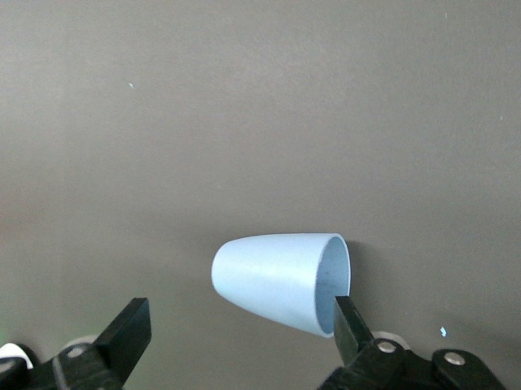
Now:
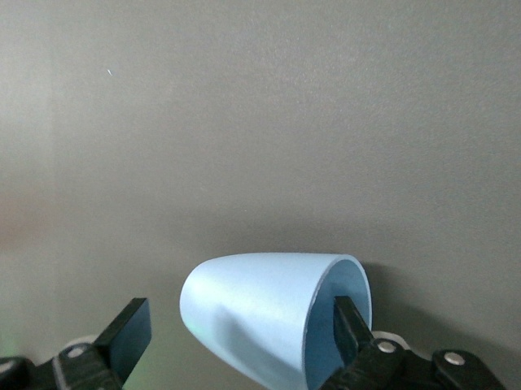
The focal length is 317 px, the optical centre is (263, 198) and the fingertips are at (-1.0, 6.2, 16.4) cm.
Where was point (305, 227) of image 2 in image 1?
[305, 214]
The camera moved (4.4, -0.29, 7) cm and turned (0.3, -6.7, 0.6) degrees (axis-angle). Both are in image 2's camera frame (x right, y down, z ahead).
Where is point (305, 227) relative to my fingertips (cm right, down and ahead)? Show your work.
In image 1: (305, 214)
Lens distortion: small
Corrected for the turn = (305, 214) rotated by (-0.3, 6.7, -0.6) degrees = (344, 215)
Shift in x = 344 - 305 = 39 px
Pixels from centre = 344 - 263 = 81 px
Depth = (focal length * move right - pixels from centre * move ahead) / shift = (317 * 4.4 - 81 * 7) / 39 = (1394.8 - 567) / 39 = 827.8 / 39 = 21.2 cm
Right of the camera = (x - centre x) * depth / focal length = (305 - 263) * 21.2 / 317 = 2.8 cm
Down from the camera = (y - centre y) * depth / focal length = (227 - 198) * 21.2 / 317 = 1.9 cm
From the fingertips = (right, down, depth) - fingertips = (2.8, 1.9, 21.2) - (-1.0, 6.2, 16.4) = (3.8, -4.3, 4.8) cm
Would closing now pinch that exact spot? no
